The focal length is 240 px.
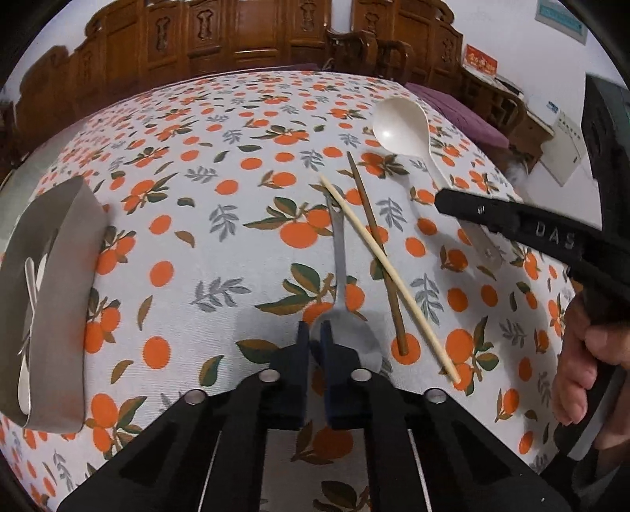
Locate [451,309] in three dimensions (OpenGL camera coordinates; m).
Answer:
(0.101, -0.031, -0.156)

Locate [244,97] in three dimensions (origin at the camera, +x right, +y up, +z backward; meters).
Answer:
(-0.117, 0.285, -0.321)

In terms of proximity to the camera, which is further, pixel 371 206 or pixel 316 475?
pixel 371 206

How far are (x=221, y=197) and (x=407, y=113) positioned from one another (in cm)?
17.8

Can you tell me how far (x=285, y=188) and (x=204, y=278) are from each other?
104mm

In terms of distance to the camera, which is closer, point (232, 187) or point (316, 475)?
point (316, 475)

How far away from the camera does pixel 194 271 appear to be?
0.152m

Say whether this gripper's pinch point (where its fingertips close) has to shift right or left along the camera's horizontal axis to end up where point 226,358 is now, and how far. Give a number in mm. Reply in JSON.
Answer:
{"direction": "left", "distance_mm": 50}

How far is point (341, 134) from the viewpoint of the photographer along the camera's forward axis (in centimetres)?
26.5

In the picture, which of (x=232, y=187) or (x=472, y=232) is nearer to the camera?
(x=472, y=232)

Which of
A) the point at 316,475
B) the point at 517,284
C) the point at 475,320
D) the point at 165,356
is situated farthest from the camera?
the point at 517,284

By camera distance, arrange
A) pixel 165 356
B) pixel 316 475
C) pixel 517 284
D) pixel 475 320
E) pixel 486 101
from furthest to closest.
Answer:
pixel 486 101
pixel 517 284
pixel 475 320
pixel 165 356
pixel 316 475

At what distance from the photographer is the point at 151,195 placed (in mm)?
186

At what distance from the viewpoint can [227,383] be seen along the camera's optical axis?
0.118m

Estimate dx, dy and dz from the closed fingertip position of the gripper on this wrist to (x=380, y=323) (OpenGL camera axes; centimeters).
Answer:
(4.2, 0.0, -1.6)

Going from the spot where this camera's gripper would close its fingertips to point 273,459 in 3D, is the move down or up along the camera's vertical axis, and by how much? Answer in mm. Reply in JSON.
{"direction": "down", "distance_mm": 67}

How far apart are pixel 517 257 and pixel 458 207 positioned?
0.489 ft

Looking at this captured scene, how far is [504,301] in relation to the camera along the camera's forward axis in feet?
0.539

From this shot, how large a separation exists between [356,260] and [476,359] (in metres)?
0.117

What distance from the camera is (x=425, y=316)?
15.2cm

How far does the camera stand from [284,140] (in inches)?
9.66

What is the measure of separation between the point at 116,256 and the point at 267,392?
173 millimetres

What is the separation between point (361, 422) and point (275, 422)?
0.027 m

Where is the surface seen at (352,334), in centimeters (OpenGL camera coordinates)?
(2.2, -3.7, -13.1)

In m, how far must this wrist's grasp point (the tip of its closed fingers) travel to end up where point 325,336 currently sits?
0.023

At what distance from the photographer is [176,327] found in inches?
5.14

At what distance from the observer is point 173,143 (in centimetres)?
23.5
